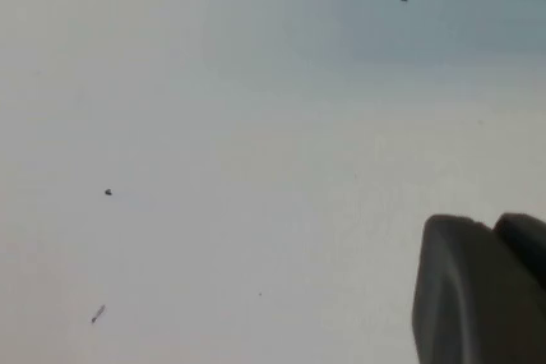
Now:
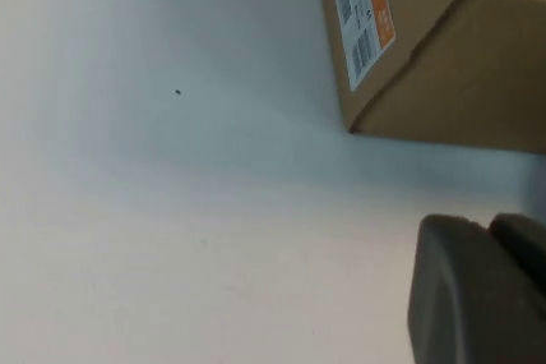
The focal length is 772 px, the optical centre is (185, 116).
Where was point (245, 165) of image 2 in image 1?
[509, 45]
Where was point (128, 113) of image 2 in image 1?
[351, 23]
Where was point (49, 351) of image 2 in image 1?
[321, 242]
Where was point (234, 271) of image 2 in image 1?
[533, 142]
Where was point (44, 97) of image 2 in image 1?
[255, 25]
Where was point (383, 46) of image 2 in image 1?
out of view
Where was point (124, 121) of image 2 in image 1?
[349, 30]
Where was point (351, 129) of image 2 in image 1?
out of view
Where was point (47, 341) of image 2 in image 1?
[316, 232]
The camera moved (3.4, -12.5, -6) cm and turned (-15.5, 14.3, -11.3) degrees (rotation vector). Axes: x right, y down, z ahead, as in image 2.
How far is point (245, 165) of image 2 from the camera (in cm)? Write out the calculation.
Match in image 1: (509, 45)
Lens distortion: small
Corrected for the turn = (509, 45) rotated by (15.5, -14.3, 11.3) degrees = (338, -116)
Shift in y = -116 − 165 = -281 px
Pixels from centre = -116 − 116 = -232 px
Depth = (focal length × move down − pixels from centre × move ahead) ÷ shift = (772 × (-12.5) − (-232) × (-6)) ÷ (-281) = (-9650 − 1392) ÷ (-281) = -11042 ÷ (-281) = 39.3 cm
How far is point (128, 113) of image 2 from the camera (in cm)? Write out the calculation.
Match in image 1: (351, 23)
Lens distortion: small
Corrected for the turn = (351, 23) rotated by (15.5, -14.3, 11.3) degrees = (197, -178)
Shift in y = -178 − 113 = -291 px
Pixels from centre = -178 − 116 = -294 px
Depth = (focal length × move down − pixels from centre × move ahead) ÷ shift = (772 × (-12.5) − (-294) × (-6)) ÷ (-291) = (-9650 − 1764) ÷ (-291) = -11414 ÷ (-291) = 39.2 cm
